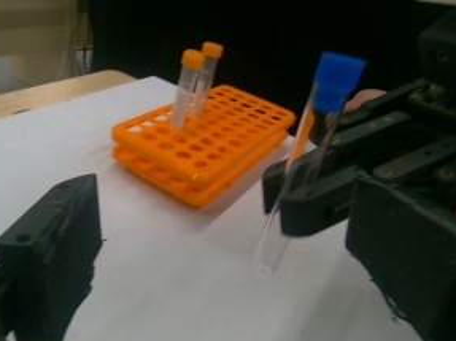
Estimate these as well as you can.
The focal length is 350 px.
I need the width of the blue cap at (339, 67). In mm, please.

About 14mm.

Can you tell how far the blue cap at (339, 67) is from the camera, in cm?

It's about 12cm away.

